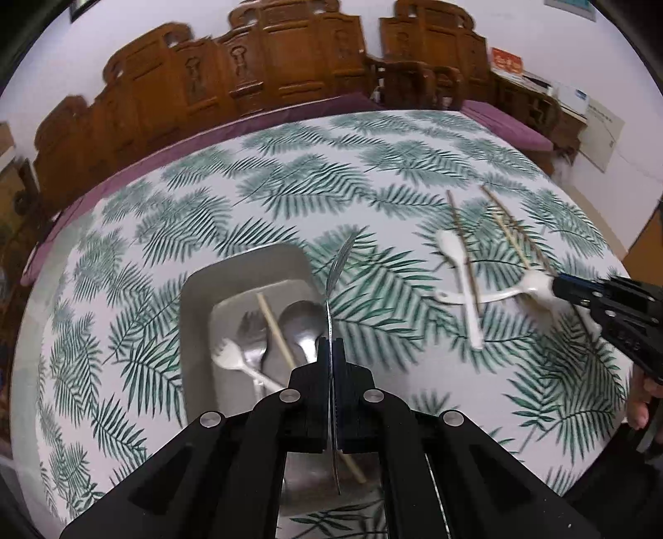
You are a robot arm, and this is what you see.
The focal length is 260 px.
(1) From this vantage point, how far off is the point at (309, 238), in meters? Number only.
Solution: 0.299
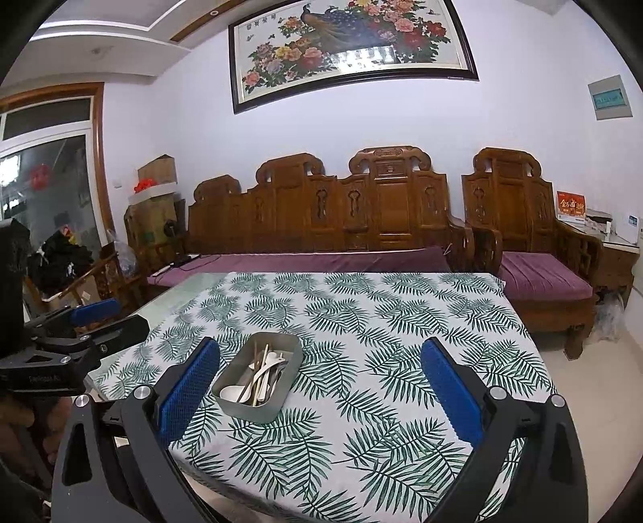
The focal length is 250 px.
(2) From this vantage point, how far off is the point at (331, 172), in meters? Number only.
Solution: 1.588
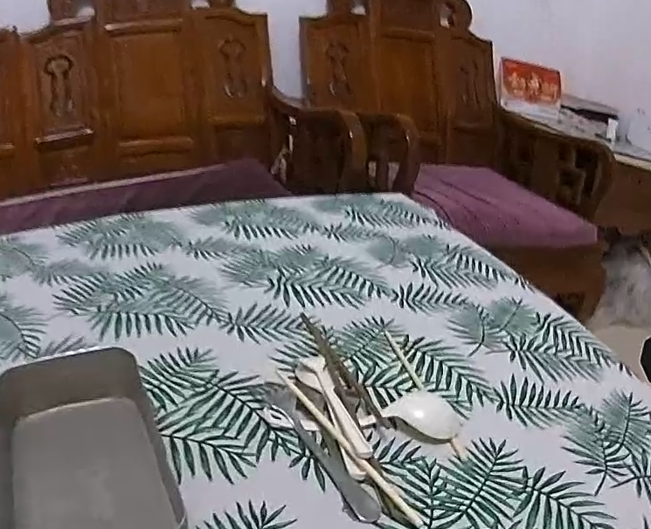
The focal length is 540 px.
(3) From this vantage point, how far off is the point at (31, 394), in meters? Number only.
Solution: 0.399
